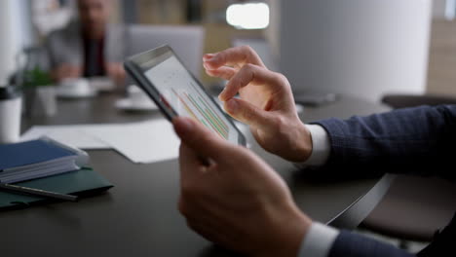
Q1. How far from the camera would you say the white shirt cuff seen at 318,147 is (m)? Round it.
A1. 1.17 metres

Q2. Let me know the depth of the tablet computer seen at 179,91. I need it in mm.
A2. 1003 millimetres

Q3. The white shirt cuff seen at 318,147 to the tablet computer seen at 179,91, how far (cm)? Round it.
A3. 30 centimetres

